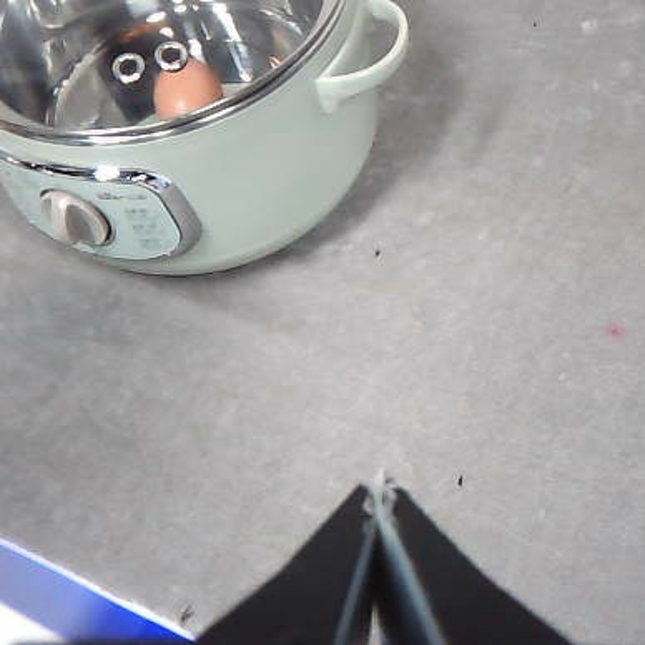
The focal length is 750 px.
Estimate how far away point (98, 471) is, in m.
0.43
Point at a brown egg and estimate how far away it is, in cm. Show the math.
Position in the image: (190, 88)
Opposite edges: (155, 101), (215, 74)
Size in pixels = √((215 − 155)² + (101 − 74)²) = 66 px
Actual size ≈ 4.4 cm
Distance from the camera = focal length × actual size ÷ size in pixels = 750 × 4.4 ÷ 66 = 50.0 cm
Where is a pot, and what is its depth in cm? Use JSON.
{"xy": [233, 142], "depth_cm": 38.8}
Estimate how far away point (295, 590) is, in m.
0.09
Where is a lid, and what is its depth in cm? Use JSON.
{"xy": [123, 50], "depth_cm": 50.2}
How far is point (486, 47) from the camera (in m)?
0.56
